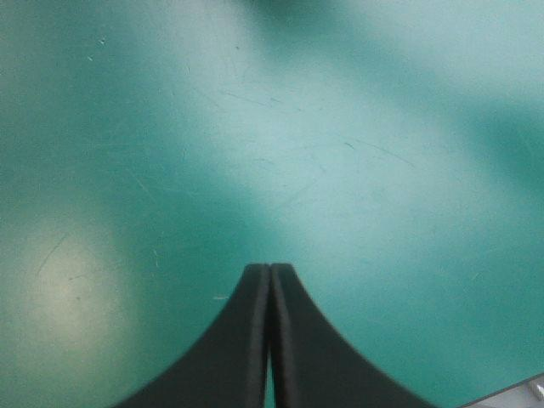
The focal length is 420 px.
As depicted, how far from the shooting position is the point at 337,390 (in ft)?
0.20

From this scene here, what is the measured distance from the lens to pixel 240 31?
0.28 m

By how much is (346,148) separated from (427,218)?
0.244 feet

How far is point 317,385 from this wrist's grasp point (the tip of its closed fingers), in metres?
0.06

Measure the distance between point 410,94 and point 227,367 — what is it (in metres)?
0.26

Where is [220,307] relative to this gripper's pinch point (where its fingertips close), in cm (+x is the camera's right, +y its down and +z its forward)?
(-3.4, 5.2, 16.1)

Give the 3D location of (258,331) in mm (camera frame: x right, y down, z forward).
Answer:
(-2, 29, 82)

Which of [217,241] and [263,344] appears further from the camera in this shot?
[217,241]

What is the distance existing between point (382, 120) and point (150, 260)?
183mm

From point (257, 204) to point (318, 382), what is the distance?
22.0cm

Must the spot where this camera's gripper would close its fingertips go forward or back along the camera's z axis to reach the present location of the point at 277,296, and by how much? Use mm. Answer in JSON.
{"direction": "back", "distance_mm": 24}

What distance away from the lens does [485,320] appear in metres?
0.29

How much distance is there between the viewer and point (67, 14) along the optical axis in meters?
0.28

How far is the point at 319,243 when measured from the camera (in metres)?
0.29

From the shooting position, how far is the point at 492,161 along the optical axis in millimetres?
296

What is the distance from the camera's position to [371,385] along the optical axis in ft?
0.21

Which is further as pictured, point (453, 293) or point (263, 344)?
point (453, 293)

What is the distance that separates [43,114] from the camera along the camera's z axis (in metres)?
0.27

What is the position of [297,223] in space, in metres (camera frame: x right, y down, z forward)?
(0.020, 0.027, 0.285)

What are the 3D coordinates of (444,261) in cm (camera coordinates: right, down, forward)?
(12.1, 5.4, 29.3)

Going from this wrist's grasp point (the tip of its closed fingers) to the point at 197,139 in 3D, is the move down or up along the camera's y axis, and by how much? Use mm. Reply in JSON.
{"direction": "up", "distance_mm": 60}

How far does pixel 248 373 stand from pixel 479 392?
0.29 meters

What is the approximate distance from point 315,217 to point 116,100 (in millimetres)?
153

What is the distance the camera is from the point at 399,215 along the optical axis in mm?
291
